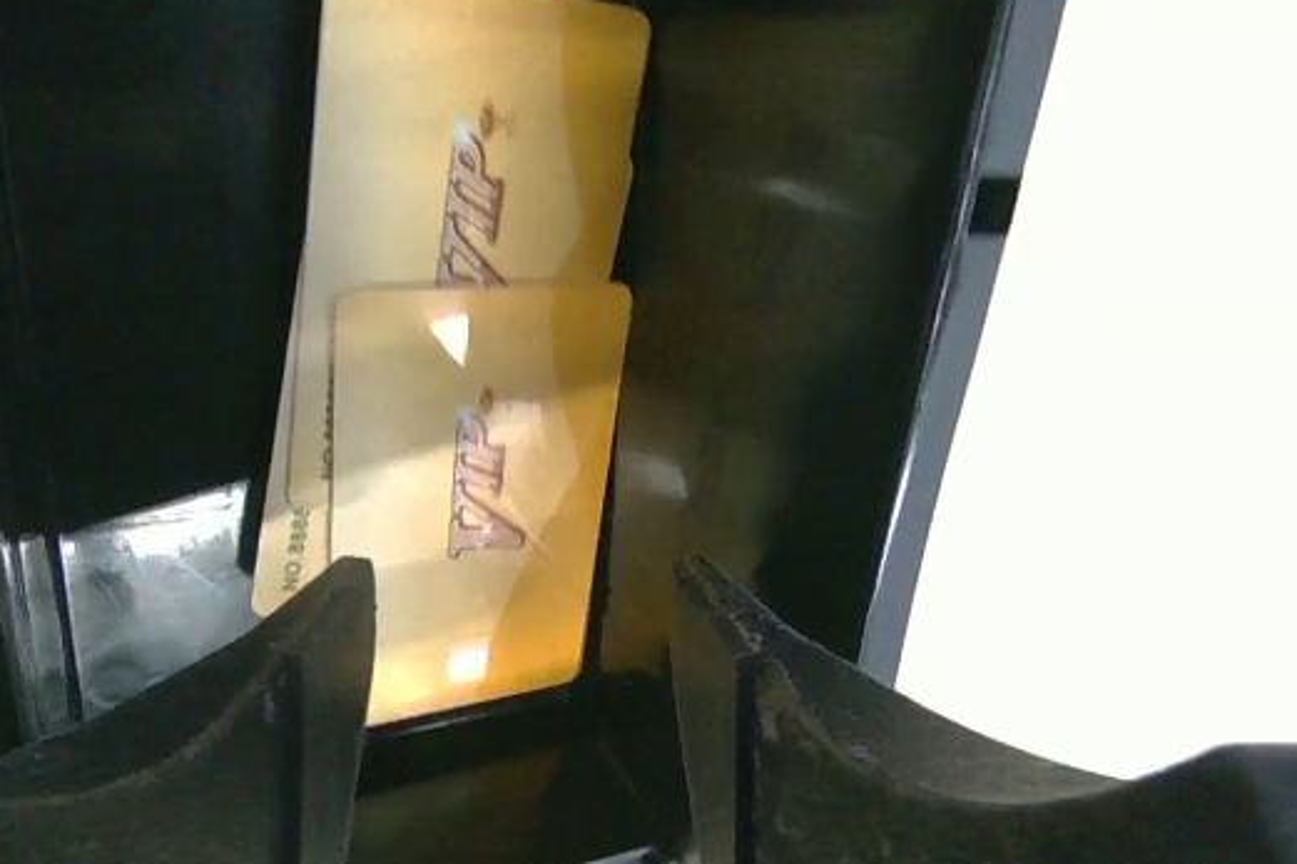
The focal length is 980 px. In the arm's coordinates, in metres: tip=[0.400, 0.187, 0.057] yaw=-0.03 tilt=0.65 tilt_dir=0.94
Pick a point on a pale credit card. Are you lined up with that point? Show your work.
Pale credit card: pixel (476, 394)
Where the gripper would land if lowered vertically: (459, 512)
Gap right in the image ≈ 0.003 m
Gap up in the image ≈ 0.021 m
Image right, in the arm's axes = (cos(yaw), sin(yaw)) = (cos(-0.03), sin(-0.03)) = (1.000, -0.030)
Image up, in the arm's axes = (-sin(yaw), cos(yaw)) = (0.030, 1.000)
Move = gap right * image right + gap up * image up = 0.003 * (1.000, -0.030) + 0.021 * (0.030, 1.000) = (0.004, 0.021) m
Target = tip + move = (0.400, 0.187) + (0.004, 0.021) = (0.404, 0.208) m
Distance to move = sqrt(0.004^2 + 0.021^2) = 0.021 m
Lined up (within 0.02 m)? 0.021 >= 0.02, so no
